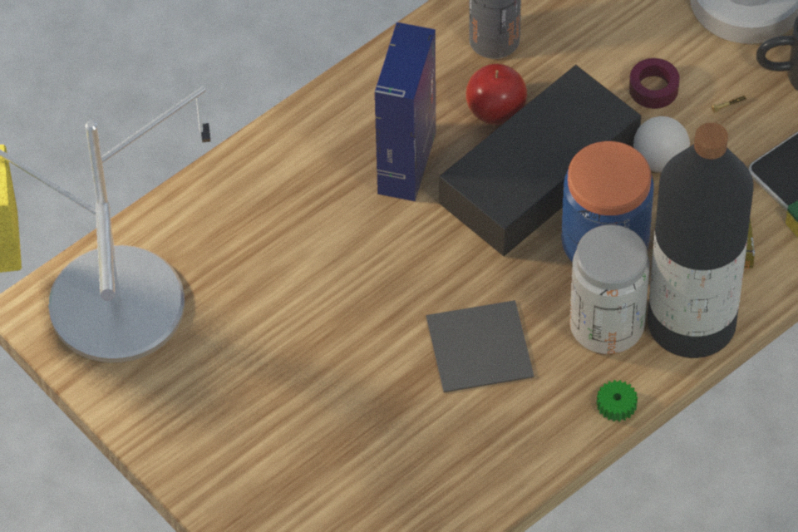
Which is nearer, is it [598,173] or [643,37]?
[598,173]

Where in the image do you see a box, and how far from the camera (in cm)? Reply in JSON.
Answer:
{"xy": [406, 110], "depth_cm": 341.4}

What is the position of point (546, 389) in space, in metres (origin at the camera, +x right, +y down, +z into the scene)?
(0.144, 0.120, 3.414)

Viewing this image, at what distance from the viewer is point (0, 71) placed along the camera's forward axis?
4.572 meters

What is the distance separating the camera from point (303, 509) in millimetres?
3343

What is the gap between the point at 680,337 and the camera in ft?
11.173

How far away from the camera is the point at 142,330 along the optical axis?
344.1cm

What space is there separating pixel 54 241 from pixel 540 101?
3.470 ft

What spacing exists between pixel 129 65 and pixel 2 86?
16.7 cm

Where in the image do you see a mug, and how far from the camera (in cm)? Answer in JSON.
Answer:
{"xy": [782, 65], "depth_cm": 360.2}

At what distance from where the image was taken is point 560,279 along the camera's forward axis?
3486mm

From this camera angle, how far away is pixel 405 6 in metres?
4.624

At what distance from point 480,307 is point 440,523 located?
246 mm

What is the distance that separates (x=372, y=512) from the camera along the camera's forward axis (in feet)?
10.958

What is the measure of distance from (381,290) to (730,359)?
352mm

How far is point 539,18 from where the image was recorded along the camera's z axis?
3.668 metres

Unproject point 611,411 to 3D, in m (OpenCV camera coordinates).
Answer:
(0.205, 0.141, 3.383)
